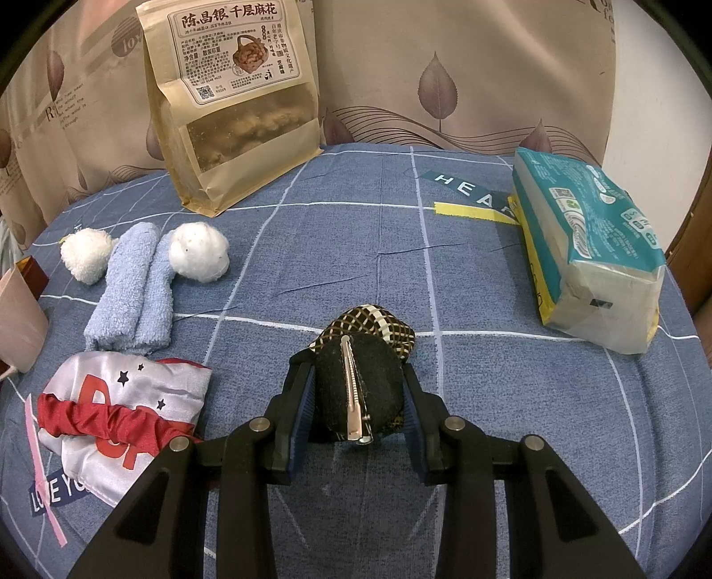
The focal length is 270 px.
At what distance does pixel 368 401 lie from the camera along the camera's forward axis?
3.79 inches

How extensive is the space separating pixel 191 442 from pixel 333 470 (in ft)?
0.19

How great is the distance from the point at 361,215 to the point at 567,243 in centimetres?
14.9

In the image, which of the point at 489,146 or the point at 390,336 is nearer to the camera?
the point at 390,336

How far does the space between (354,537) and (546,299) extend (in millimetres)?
154

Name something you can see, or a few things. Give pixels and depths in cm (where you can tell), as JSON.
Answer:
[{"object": "rolled light-blue towel", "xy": [134, 294], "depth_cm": 12.9}, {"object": "tissue pack", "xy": [588, 250]}, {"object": "brown snack bag", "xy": [236, 98], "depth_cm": 18.1}, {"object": "fluffy white ball", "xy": [87, 254]}, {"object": "blue checked cloth", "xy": [401, 223], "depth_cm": 20.0}, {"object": "checked bow", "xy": [361, 379], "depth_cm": 10.2}]

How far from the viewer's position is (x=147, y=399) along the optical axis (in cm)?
9.5

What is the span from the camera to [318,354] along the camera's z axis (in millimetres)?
114

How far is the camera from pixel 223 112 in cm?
17.7

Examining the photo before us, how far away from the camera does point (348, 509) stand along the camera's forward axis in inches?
3.42

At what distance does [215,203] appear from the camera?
0.22m

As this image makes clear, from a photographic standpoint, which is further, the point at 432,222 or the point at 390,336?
the point at 432,222

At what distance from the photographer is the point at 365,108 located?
290mm

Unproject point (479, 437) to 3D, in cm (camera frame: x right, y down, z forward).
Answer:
(3.8, 4.0, 6.8)

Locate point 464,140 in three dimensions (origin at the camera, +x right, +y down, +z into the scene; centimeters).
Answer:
(15.1, -22.1, 30.4)

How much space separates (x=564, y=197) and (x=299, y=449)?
0.623 feet

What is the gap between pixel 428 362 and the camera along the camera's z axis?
128 mm

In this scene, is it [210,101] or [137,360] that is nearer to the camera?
[137,360]
